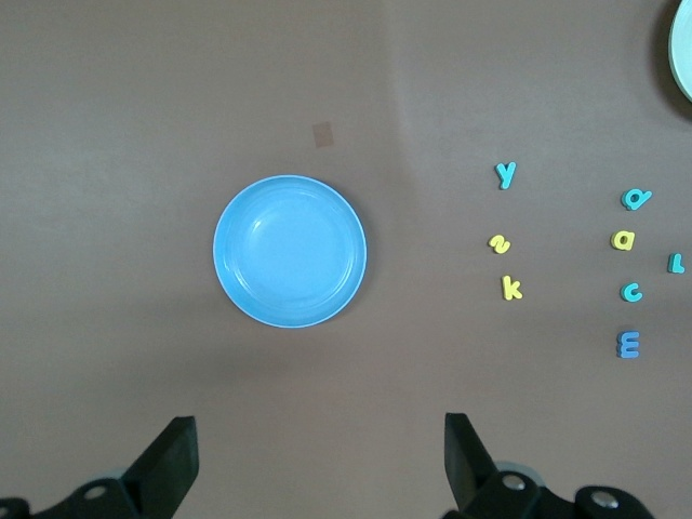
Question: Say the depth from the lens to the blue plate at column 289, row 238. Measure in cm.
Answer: 55.5 cm

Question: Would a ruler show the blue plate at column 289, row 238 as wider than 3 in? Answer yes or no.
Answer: Yes

